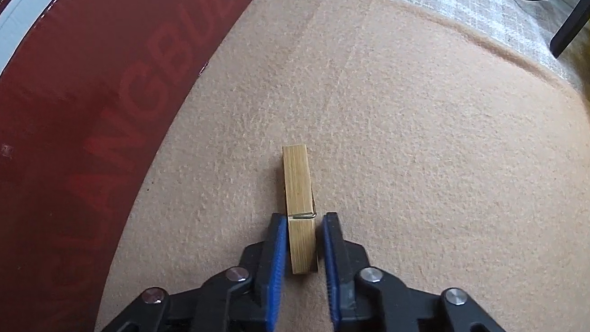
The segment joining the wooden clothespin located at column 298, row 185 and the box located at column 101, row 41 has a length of 10.5 cm.
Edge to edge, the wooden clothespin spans 1.2 cm.
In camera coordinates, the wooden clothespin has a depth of 12.2 cm.
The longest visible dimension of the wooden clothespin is 5.8 cm.
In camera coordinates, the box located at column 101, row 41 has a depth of 8.2 cm.
